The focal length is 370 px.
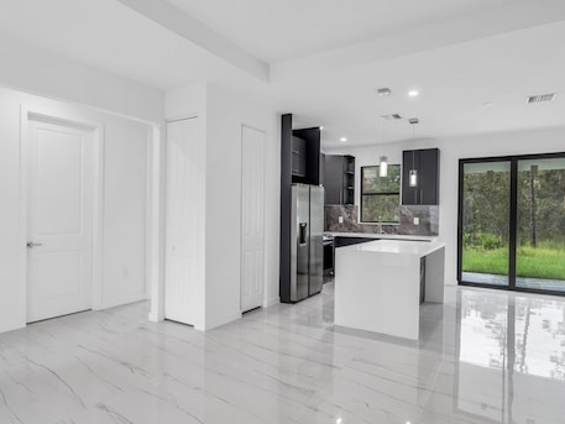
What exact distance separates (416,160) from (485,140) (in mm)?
1211

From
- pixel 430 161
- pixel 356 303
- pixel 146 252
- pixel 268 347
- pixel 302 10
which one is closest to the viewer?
pixel 302 10

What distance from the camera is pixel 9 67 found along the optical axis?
3095 mm

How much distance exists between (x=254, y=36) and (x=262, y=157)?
1908 millimetres

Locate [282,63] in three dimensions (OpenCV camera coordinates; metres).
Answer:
(0.00, -1.57, 3.98)

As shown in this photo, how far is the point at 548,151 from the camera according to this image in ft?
20.3

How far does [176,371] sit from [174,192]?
2112 millimetres

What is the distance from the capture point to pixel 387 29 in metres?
3.23

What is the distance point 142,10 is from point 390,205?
616 centimetres

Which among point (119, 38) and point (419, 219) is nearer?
point (119, 38)

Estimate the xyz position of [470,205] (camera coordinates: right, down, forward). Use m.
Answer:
(3.43, -0.11, 6.80)

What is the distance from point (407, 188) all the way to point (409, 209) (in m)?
0.57

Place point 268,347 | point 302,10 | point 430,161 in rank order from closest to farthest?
1. point 302,10
2. point 268,347
3. point 430,161

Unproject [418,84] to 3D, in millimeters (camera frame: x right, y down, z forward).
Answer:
(1473, -1379, 4049)

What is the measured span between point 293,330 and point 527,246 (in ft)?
15.2

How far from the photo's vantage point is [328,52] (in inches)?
144

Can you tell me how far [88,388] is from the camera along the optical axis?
2.80m

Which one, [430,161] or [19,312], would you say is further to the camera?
[430,161]

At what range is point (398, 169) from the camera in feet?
24.7

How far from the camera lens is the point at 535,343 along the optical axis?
3.84 m

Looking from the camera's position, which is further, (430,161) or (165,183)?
(430,161)

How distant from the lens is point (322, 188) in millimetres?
5875

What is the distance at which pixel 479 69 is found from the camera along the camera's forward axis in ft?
11.8
